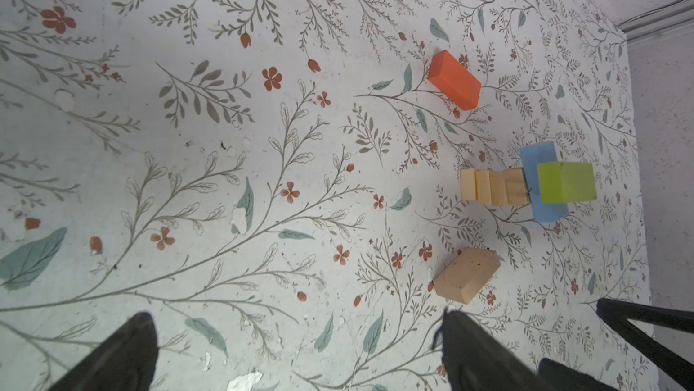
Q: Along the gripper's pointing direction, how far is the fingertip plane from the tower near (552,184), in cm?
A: approx. 13.6cm
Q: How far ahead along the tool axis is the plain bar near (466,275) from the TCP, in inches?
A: approx. 5.1in
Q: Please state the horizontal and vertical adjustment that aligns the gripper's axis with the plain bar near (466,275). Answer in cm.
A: right by 14.4cm, then down by 11.9cm
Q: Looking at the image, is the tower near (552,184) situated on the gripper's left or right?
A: right
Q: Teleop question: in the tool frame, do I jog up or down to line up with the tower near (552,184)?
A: down
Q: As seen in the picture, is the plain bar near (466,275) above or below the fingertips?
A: above
